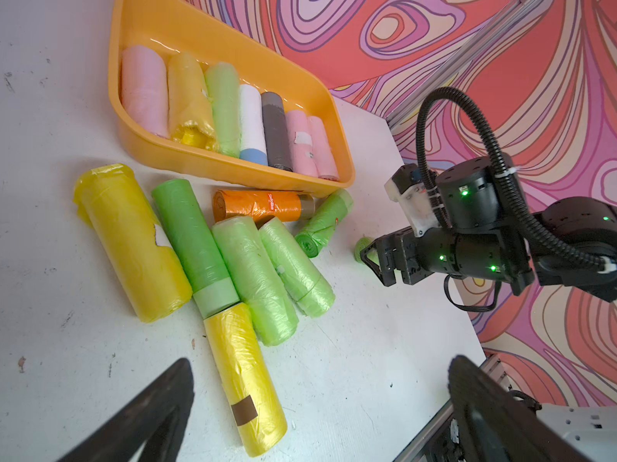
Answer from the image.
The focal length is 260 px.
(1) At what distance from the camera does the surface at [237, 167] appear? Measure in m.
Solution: The surface at [237, 167] sits about 0.319 metres away.
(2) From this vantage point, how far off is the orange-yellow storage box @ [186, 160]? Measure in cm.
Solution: About 30.0 centimetres.
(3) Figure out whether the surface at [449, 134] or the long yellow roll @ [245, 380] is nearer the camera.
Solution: The long yellow roll @ [245, 380] sits closer.
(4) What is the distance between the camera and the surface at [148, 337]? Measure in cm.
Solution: The surface at [148, 337] sits about 25.7 centimetres away.
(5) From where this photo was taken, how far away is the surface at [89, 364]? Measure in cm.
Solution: 22.7 centimetres from the camera.
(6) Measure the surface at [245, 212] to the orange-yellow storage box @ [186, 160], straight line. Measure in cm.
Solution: 8.6 centimetres or so.
